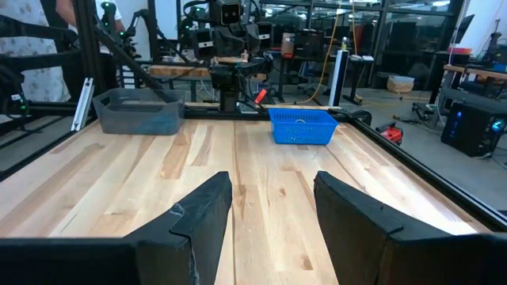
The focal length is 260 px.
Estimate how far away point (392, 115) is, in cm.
369.6
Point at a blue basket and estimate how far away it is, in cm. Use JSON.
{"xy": [303, 127], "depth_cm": 58.1}
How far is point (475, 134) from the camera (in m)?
2.588
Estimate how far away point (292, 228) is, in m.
0.342
